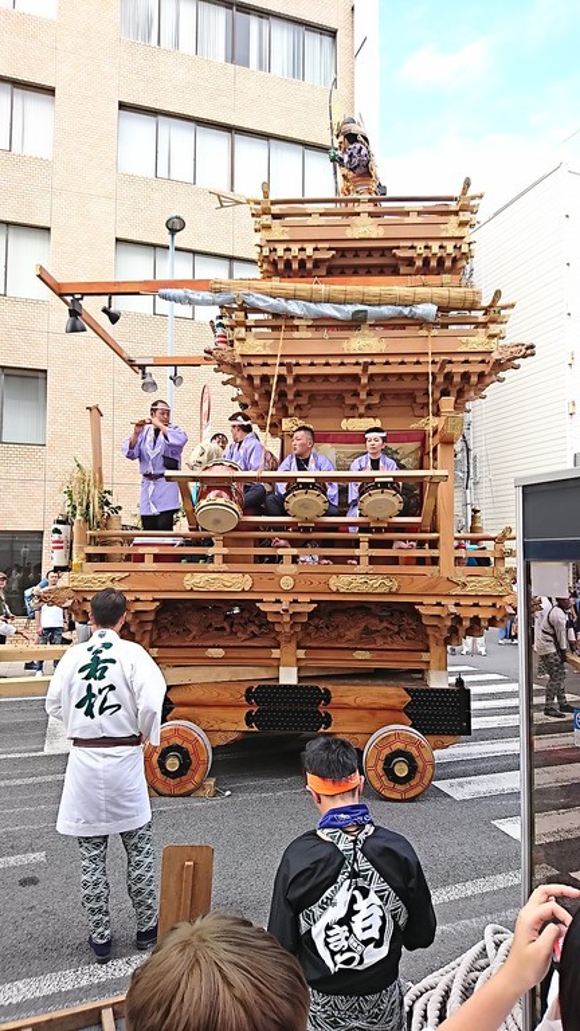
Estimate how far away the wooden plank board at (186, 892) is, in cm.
230.7
